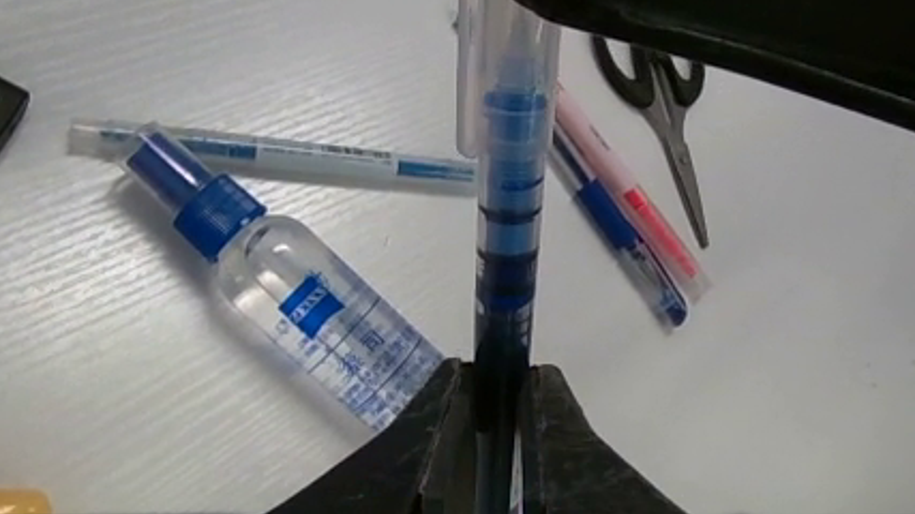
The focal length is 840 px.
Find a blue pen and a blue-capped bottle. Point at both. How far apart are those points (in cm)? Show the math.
Blue pen: pixel (605, 215), depth ≈ 33.5 cm
Blue-capped bottle: pixel (286, 283), depth ≈ 24.1 cm
Gap across the image ≈ 10.3 cm
Depth gap = 33.5 - 24.1 = 9.4 cm
Distance = √(gap across the image² + depth gap²) = √(10.3² + 9.4²) = 13.9 cm
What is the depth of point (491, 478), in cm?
14.2
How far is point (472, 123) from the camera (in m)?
0.129
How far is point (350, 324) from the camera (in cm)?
24.4
